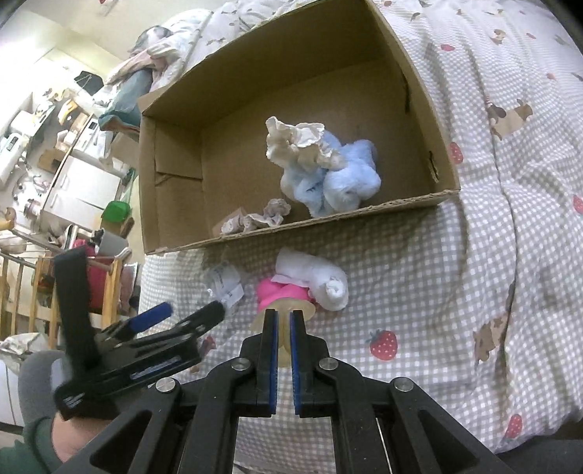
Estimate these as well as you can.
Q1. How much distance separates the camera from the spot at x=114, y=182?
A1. 2223 mm

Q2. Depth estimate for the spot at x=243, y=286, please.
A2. 239 mm

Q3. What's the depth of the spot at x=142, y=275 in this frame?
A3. 375 mm

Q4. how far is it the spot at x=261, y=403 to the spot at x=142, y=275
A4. 410 mm

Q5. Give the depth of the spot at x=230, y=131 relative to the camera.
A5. 297 mm

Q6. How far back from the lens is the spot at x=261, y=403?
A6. 60 mm

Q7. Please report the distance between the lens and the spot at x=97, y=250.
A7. 1398 mm

